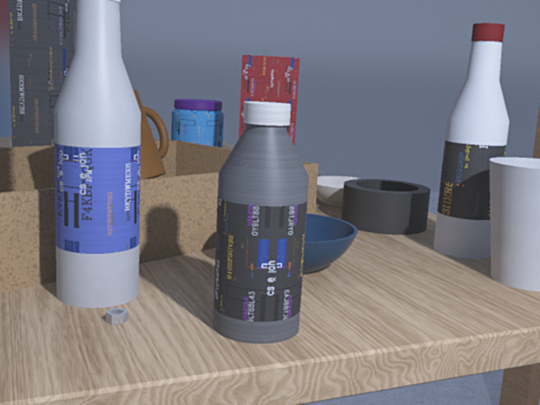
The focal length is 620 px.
The z-distance from the camera to the bottle at (x=472, y=150) is 60.9 centimetres.
The z-distance from the camera to the surface at (x=112, y=24) is 42.8 centimetres.
In camera coordinates, the surface at (x=477, y=188) has a depth of 61.4 centimetres.
The nut at (x=116, y=315) has a depth from the camera of 41.7 centimetres.
Between the surface at (x=485, y=123) and the surface at (x=208, y=130), the greater distance from the camera belongs to the surface at (x=208, y=130).
Along the camera's viewing axis, the surface at (x=188, y=129) is 94.1 centimetres out.
